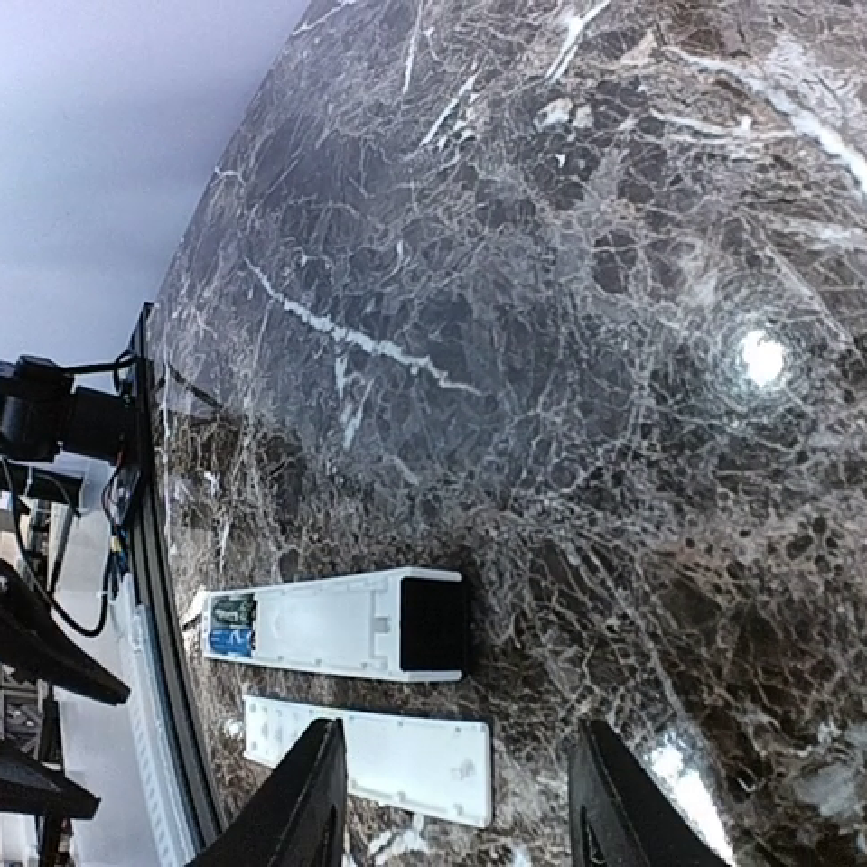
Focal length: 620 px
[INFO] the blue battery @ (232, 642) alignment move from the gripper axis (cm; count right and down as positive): [-9.0, 8.3]
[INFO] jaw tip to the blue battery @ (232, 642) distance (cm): 16.1
